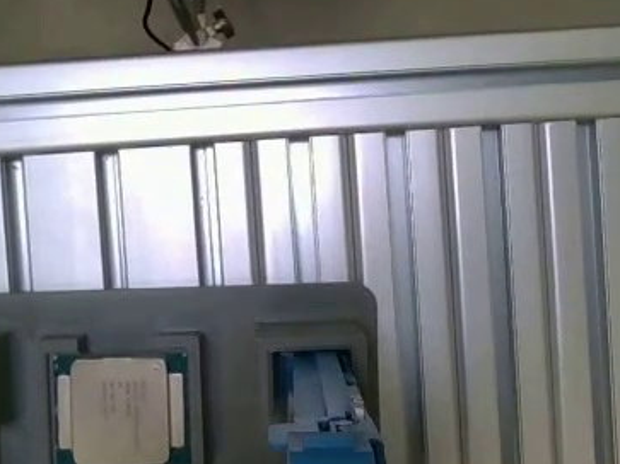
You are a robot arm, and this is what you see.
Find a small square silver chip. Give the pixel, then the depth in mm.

(120, 410), 251 mm

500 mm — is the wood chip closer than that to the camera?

I can't find the wood chip in this picture.

